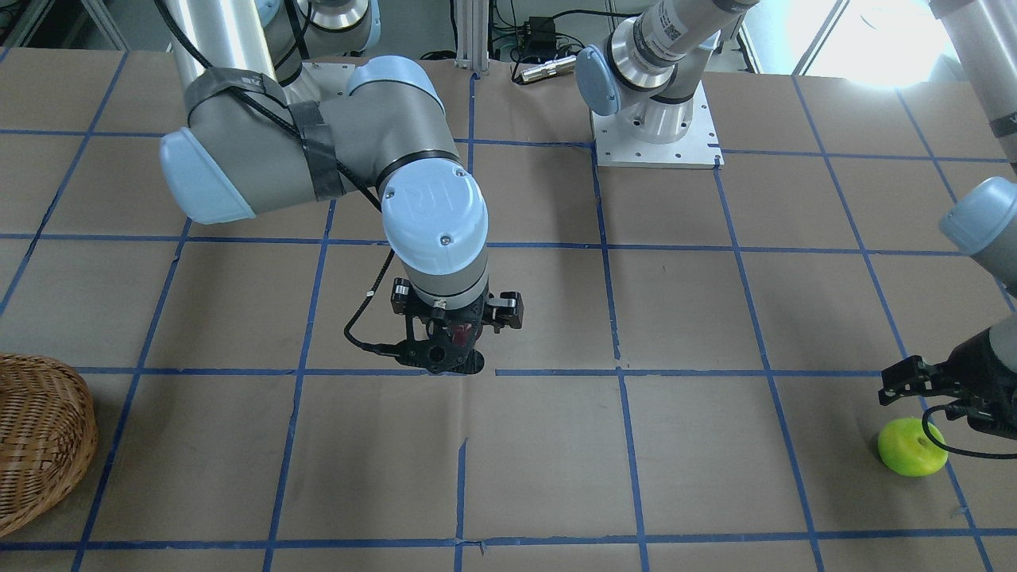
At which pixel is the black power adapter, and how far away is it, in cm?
(537, 36), 228.6 cm
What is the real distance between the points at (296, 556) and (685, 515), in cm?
52.1
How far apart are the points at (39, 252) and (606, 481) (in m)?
0.987
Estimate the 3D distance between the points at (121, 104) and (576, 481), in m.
1.116
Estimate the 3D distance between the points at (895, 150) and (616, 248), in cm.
66.2
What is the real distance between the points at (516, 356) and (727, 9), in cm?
55.2
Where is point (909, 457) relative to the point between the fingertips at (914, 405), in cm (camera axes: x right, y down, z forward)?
0.2, 7.5, 1.3
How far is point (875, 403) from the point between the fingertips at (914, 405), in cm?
11.7
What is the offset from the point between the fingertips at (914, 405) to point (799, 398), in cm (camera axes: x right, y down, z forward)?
-9.7, 1.2, 11.3
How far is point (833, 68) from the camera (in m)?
2.471
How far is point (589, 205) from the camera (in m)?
1.029
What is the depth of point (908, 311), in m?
0.942
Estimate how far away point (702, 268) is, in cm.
97.3
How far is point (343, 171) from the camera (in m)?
0.440
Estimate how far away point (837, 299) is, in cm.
94.7
